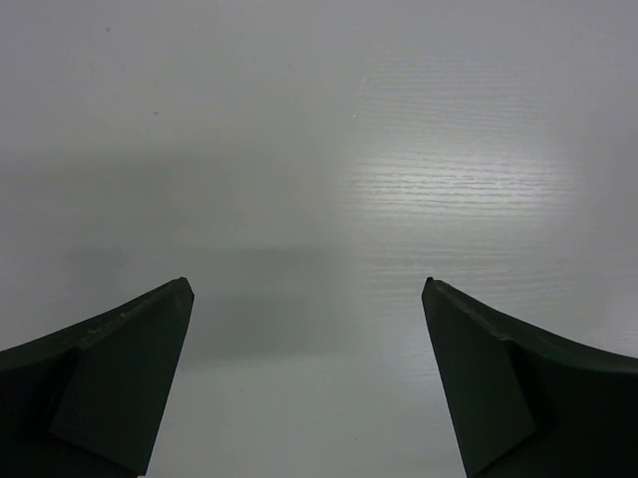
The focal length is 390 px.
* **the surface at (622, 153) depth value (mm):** 249
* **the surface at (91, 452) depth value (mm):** 87
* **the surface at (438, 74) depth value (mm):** 237
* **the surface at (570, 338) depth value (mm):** 263
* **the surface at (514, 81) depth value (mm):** 240
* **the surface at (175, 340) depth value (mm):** 137
